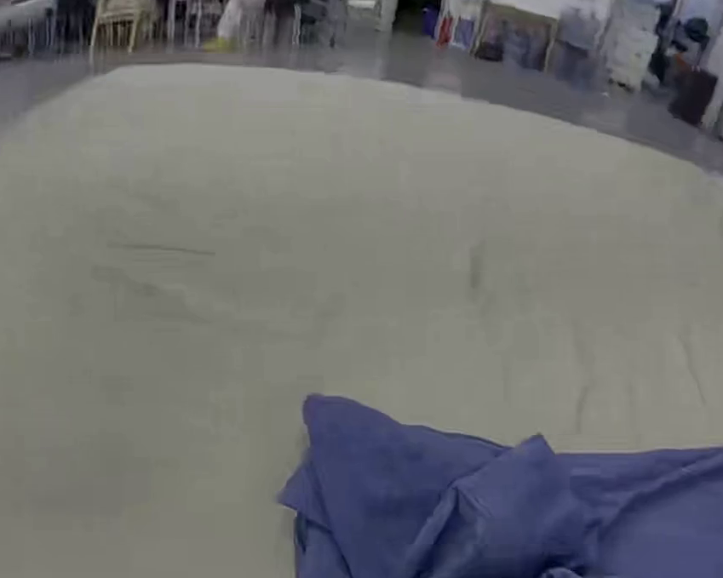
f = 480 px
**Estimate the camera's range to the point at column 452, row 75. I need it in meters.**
4.391 meters

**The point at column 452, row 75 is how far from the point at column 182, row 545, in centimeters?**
477.2 centimeters

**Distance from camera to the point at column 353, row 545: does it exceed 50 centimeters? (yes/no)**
no

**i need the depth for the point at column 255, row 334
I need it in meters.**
0.389 meters

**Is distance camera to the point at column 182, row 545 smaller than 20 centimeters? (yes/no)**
no

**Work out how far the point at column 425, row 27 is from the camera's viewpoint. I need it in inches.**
255.3 inches

